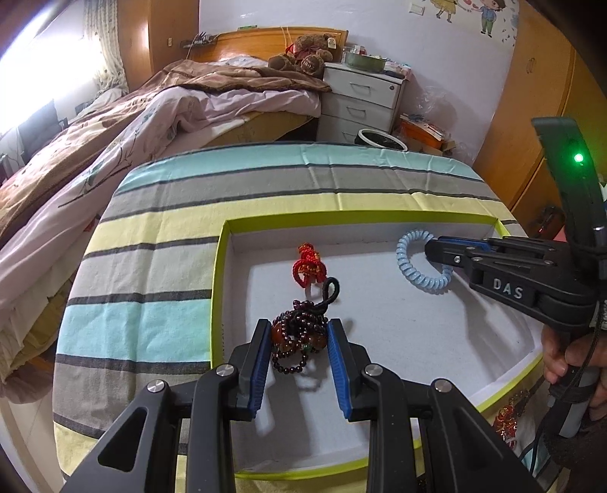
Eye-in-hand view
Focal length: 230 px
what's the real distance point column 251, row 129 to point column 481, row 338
around 88.5 centimeters

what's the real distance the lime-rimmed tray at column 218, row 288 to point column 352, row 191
around 17.3 centimeters

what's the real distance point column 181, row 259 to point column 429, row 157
around 38.0 centimeters

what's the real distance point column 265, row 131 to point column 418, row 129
around 89.3 centimeters

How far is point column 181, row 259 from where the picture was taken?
around 16.6 centimeters

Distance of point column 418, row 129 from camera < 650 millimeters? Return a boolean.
false

